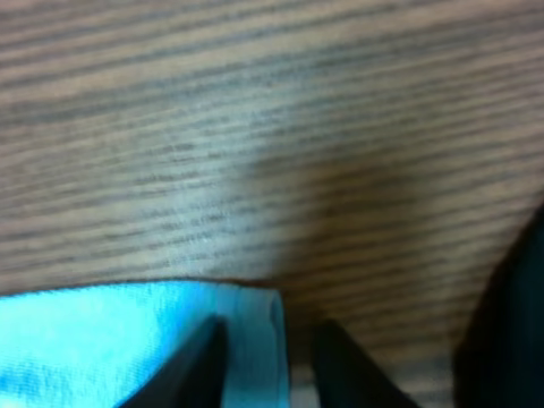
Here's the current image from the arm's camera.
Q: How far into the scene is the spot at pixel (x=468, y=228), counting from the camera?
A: 0.096 meters, roughly.
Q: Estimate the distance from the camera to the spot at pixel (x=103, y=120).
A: The camera is 0.098 meters from the spot at pixel (x=103, y=120).
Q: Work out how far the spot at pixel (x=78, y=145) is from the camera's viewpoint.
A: Roughly 0.098 meters from the viewpoint.
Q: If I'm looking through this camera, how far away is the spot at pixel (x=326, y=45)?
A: That's 0.095 meters.
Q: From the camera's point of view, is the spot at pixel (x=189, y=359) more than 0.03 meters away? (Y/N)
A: Y
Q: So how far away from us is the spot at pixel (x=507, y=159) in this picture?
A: About 0.095 meters.
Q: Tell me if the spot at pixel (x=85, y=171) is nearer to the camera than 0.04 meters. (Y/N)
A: N
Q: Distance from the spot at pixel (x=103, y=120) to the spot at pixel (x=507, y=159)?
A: Somewhere around 0.106 meters.
